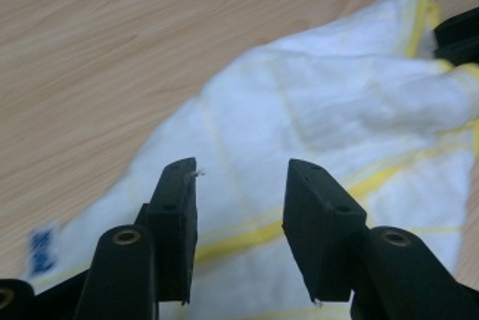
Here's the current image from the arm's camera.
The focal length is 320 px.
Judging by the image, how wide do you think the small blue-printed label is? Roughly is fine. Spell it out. eleven millimetres
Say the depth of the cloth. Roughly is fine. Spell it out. one hundred seventy-one millimetres
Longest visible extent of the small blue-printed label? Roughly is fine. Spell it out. twenty-two millimetres
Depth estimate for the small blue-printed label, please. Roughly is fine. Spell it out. one hundred fifty-two millimetres
